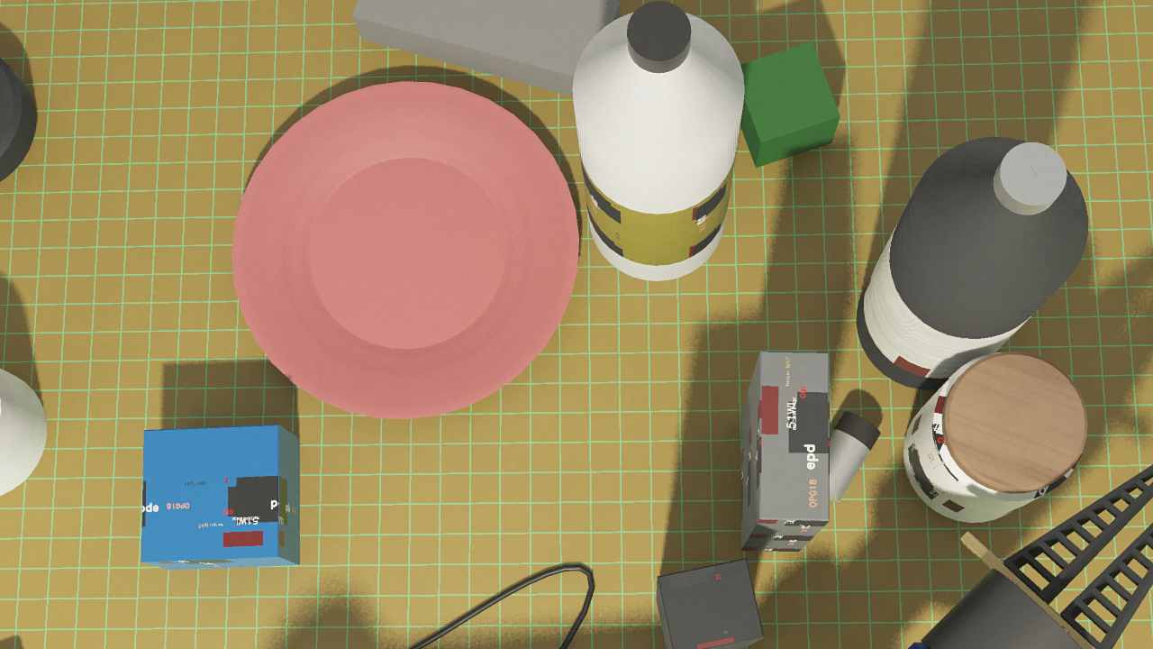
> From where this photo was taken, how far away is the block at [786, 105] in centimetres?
around 106.3 centimetres
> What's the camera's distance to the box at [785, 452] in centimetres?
around 88.0 centimetres
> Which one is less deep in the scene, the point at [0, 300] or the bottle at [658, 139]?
the bottle at [658, 139]
